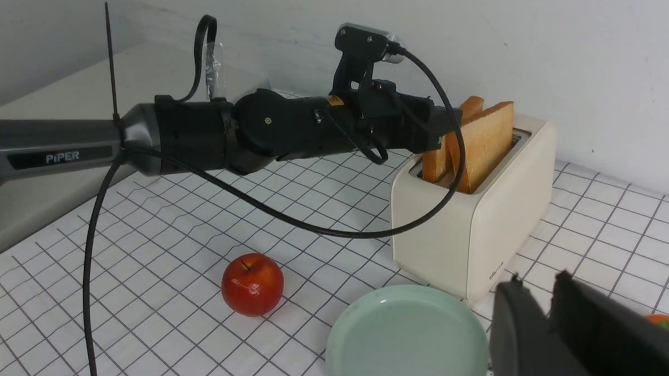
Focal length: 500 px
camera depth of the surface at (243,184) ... 97 centimeters
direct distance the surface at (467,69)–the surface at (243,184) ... 46 centimeters
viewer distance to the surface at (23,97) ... 132 centimeters
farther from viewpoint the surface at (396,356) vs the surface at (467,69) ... The surface at (467,69)
